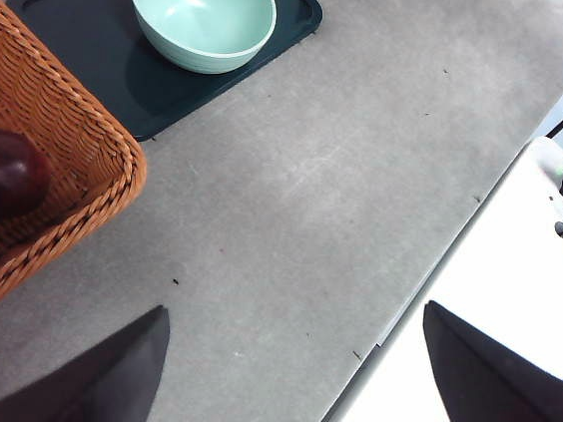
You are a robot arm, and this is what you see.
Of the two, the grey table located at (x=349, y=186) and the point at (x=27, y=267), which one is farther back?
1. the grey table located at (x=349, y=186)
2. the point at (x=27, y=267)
1
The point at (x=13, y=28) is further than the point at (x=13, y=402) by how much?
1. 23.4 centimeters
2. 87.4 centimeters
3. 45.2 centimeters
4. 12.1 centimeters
1
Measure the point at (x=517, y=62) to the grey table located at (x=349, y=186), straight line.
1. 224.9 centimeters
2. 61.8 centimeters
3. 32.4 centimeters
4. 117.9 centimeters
3
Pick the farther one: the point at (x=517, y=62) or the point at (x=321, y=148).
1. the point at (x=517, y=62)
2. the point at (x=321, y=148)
1
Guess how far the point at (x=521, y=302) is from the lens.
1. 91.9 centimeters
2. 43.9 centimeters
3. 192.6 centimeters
2
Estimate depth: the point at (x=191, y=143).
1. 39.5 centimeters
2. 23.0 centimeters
1
